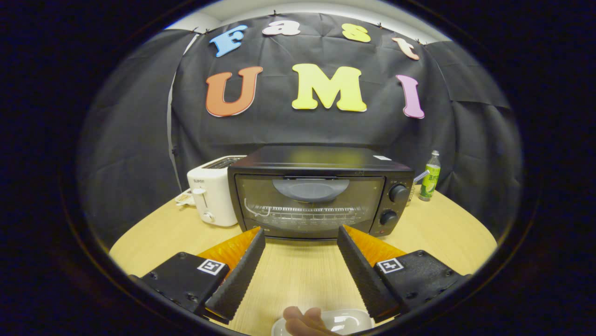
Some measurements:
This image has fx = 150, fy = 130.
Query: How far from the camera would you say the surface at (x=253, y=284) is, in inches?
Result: 6.9
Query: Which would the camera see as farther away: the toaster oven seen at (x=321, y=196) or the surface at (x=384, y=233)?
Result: surface at (x=384, y=233)
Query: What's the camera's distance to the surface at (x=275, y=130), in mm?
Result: 625
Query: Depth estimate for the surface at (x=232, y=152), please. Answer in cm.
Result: 64.1
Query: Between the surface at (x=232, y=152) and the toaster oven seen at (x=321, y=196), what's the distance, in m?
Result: 0.572
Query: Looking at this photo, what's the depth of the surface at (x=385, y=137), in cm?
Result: 62.1
